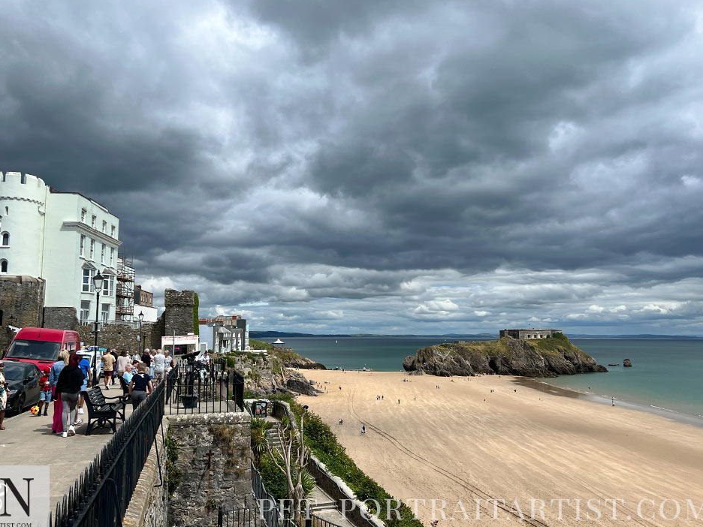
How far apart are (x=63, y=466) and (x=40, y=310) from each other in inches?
1417

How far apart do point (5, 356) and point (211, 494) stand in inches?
502

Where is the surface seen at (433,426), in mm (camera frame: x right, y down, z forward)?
(6998, 13937, 42525)

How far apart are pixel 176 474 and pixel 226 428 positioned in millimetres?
1383

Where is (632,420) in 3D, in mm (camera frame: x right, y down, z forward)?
(26718, 15026, 48188)

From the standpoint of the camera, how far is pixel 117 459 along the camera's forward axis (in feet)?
15.8

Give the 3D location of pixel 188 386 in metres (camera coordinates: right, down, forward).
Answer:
(-4.93, 3.74, 14.69)

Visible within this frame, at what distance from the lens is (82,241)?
4175cm

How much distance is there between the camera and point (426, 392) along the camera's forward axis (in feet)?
223

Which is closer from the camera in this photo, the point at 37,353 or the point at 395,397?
the point at 37,353

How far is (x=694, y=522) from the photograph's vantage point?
2191 centimetres

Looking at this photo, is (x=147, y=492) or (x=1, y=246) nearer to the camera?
(x=147, y=492)

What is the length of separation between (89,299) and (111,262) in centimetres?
747

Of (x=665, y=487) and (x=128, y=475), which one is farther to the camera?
(x=665, y=487)

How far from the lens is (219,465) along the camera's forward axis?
10991mm

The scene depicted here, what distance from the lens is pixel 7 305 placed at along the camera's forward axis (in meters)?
36.5

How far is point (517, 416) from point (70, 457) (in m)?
47.1

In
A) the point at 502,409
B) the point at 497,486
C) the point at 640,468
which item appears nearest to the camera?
the point at 497,486

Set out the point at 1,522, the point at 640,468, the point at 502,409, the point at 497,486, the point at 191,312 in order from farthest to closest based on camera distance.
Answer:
1. the point at 502,409
2. the point at 191,312
3. the point at 640,468
4. the point at 497,486
5. the point at 1,522

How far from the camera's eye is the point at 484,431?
40.6m

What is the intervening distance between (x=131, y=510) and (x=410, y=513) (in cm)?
1447

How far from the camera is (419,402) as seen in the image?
5801cm

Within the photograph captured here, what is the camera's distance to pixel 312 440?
84.5ft
